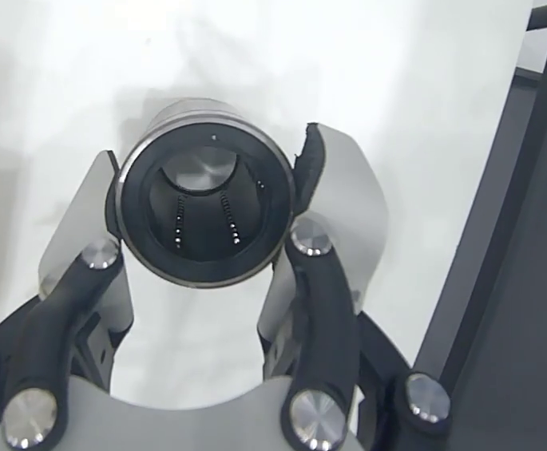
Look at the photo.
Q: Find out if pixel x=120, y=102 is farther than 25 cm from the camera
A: No.
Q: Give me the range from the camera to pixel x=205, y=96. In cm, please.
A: Pixel x=205, y=96 sits about 15.9 cm away.
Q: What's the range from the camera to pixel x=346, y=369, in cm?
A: That's 7.4 cm.
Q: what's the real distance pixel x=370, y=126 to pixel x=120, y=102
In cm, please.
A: Around 11.4 cm, point to point.
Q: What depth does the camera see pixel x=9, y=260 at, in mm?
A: Somewhere near 169 mm.
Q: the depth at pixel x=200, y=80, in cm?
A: It's roughly 15.6 cm from the lens.
